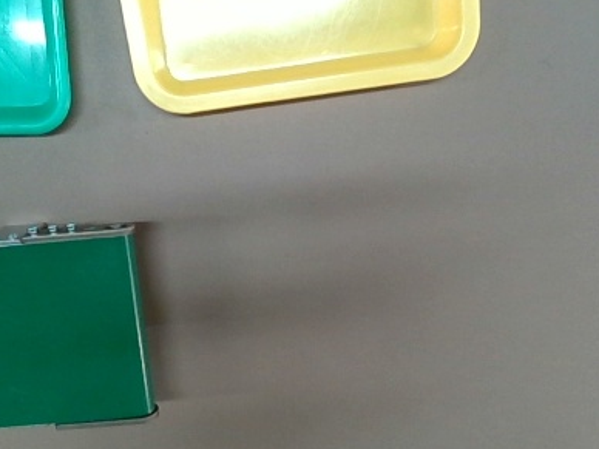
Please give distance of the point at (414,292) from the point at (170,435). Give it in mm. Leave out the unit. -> 263
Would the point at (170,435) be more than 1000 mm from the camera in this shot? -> No.
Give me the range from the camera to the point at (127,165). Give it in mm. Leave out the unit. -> 491
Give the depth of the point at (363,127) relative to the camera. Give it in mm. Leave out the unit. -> 506
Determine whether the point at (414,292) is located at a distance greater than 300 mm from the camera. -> Yes.
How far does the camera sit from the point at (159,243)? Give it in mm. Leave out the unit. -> 507
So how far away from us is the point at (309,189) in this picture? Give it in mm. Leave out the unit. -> 512
